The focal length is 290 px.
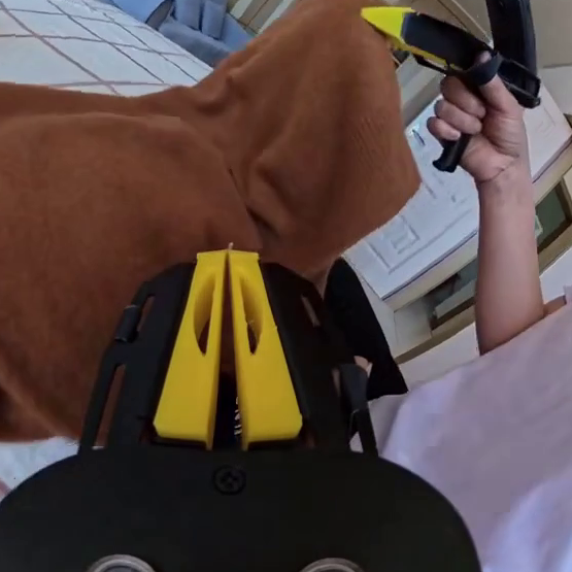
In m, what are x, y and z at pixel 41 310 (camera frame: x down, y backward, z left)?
(0.015, -0.107, 0.118)

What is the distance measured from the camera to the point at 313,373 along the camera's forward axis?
3.10 inches

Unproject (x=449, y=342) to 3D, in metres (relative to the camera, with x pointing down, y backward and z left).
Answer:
(0.297, -1.393, -0.855)

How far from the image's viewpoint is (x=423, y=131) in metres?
1.763

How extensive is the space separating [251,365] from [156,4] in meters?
2.076

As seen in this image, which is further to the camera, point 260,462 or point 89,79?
point 89,79

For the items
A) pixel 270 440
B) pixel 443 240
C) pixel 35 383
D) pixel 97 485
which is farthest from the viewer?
pixel 443 240

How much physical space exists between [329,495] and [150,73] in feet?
2.141

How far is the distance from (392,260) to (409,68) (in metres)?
2.470

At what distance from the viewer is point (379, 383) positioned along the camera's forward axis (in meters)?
0.470

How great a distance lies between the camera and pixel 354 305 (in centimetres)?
53.0

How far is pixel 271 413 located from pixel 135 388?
0.115ft

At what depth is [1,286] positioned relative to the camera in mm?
94

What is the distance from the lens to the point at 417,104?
2936 mm

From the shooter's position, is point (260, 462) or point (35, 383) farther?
point (35, 383)

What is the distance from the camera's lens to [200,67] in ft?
2.219

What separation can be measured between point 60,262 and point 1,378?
0.070 meters

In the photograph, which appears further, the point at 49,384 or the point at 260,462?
the point at 49,384

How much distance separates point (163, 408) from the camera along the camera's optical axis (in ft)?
0.209

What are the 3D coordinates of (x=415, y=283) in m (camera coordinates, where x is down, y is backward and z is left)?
(-0.001, -2.306, -1.073)

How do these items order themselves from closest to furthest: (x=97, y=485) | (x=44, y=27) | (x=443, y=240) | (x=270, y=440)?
1. (x=97, y=485)
2. (x=270, y=440)
3. (x=44, y=27)
4. (x=443, y=240)

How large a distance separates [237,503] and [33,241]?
0.156 m

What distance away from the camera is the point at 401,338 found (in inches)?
93.25
